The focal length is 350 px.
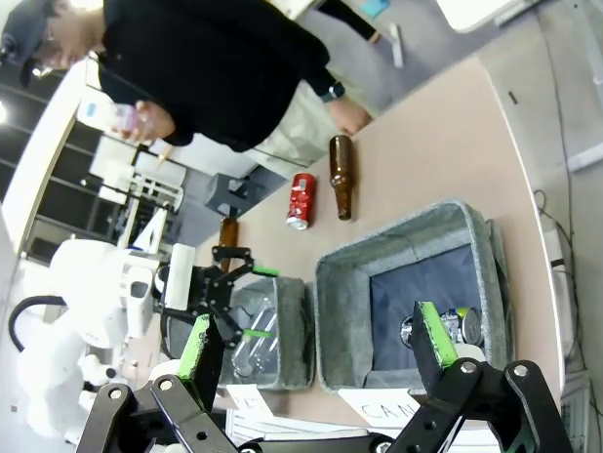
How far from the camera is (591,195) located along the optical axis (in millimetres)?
1000

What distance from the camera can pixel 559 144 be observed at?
1.148 m

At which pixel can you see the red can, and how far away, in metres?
(302, 199), 0.805 metres

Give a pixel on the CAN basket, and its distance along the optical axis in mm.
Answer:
[343, 305], 589 mm

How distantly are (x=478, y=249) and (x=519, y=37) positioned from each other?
166.7 centimetres

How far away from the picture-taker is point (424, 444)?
0.067m

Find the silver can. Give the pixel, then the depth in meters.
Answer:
(469, 325), 0.390 meters

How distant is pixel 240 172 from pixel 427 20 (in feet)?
6.829

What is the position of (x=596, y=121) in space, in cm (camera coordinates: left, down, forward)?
(-116.1, -42.1, 101.1)

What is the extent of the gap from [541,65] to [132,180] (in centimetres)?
489.1

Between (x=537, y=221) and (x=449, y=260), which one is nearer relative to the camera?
(x=537, y=221)

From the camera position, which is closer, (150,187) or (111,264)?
(111,264)

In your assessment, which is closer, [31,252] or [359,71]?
[359,71]

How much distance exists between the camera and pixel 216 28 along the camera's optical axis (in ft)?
2.394

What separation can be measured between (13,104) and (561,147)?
21.812ft

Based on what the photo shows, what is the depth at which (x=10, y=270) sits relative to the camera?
149.13 inches

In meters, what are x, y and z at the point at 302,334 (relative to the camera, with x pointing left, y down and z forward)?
(-0.003, 0.207, 0.663)

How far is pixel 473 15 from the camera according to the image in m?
0.581

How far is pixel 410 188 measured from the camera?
23.65 inches

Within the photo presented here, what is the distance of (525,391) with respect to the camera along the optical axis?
3.03 inches
